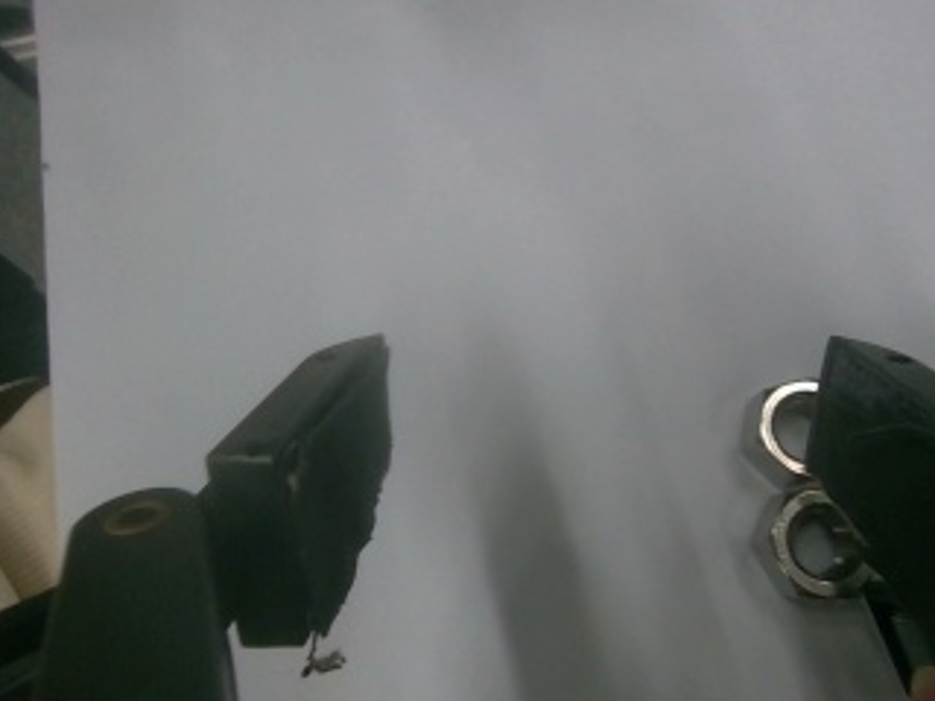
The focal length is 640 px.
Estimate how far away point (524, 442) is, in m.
0.15
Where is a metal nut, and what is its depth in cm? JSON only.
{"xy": [775, 407], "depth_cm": 13.8}
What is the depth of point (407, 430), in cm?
14.9
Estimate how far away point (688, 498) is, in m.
0.14
